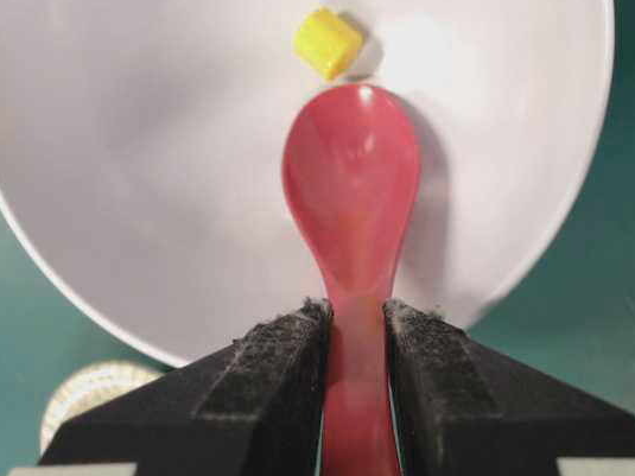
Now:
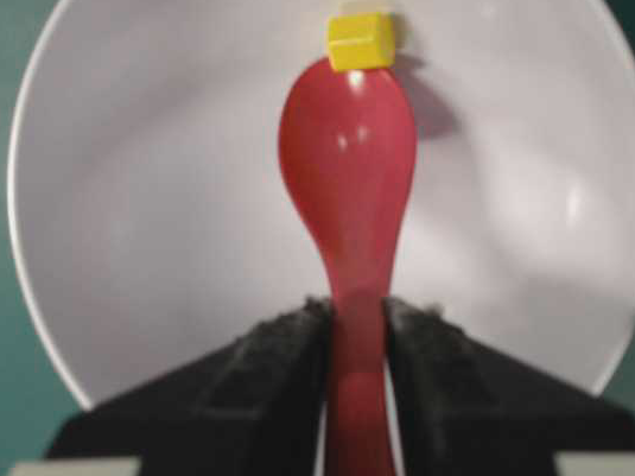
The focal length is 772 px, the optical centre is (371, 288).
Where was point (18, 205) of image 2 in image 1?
out of view
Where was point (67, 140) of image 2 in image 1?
out of view
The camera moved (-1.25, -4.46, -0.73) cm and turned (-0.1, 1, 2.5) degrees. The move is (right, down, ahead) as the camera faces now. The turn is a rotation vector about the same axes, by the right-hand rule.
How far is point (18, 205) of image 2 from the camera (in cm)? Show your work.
Same point in image 1: out of view, so can't triangulate
Depth by eye: about 19.2 cm
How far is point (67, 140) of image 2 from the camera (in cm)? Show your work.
Same point in image 1: out of view, so can't triangulate
Depth by eye: about 20.1 cm
